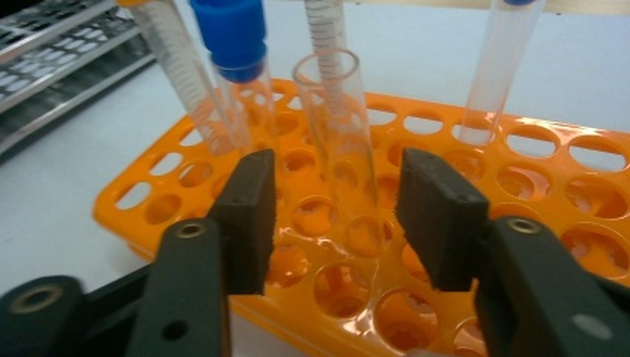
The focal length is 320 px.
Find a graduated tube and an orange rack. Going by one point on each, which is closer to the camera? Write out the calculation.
Graduated tube: pixel (485, 107), depth ≈ 12.6 cm
Orange rack: pixel (348, 304), depth ≈ 10.6 cm
Depths: 10.6 < 12.6
Answer: orange rack
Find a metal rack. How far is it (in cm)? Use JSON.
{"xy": [73, 48], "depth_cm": 30.8}
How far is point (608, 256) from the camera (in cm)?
10.4
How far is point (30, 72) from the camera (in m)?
0.290
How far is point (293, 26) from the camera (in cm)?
37.2
